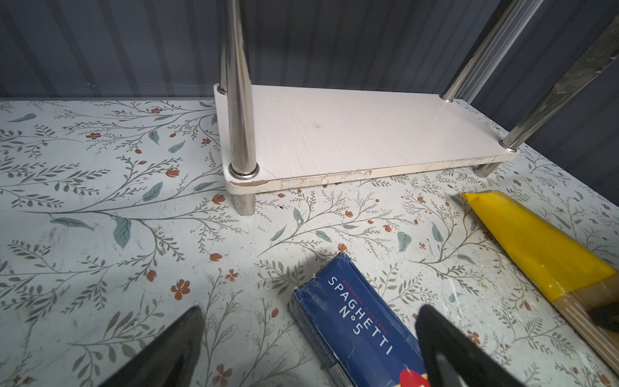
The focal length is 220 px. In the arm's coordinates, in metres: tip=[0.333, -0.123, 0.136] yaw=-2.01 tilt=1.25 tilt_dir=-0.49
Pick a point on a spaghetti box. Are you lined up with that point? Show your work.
Spaghetti box: pixel (366, 347)
Spot straight below the gripper: (283, 368)
Error right in the image ≈ 0.059 m
Error up in the image ≈ 0.008 m
Image right, in the arm's axes = (cos(yaw), sin(yaw)) = (cos(-2.01), sin(-2.01)) = (-0.425, -0.905)
Image up, in the arm's axes = (-sin(yaw), cos(yaw)) = (0.905, -0.425)
Move = error right × image right + error up × image up = 0.059 × (-0.425, -0.905) + 0.008 × (0.905, -0.425) = (-0.018, -0.057) m
Target = tip + move = (0.333, -0.123) + (-0.018, -0.057) = (0.315, -0.180) m
Distance to move = √((-0.018)² + (-0.057)²) = 0.060 m
Lined up (within 0.02 m)? 0.060 ≥ 0.02, so no
